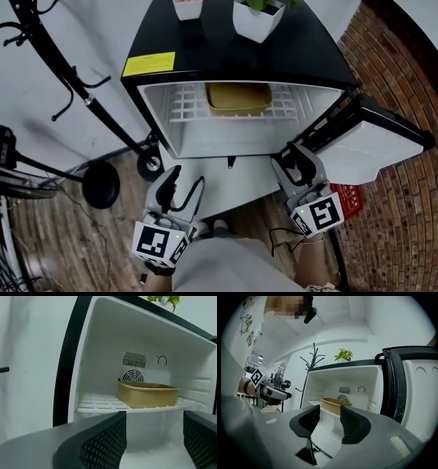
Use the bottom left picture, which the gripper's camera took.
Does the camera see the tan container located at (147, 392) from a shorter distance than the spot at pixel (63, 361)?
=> no
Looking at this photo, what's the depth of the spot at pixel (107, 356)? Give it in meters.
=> 0.395 meters
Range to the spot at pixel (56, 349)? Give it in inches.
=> 23.2 inches
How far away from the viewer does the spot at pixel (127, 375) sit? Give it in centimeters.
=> 40.9 centimeters
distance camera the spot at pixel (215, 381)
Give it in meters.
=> 0.275 meters
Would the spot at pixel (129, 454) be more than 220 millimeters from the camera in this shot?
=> yes
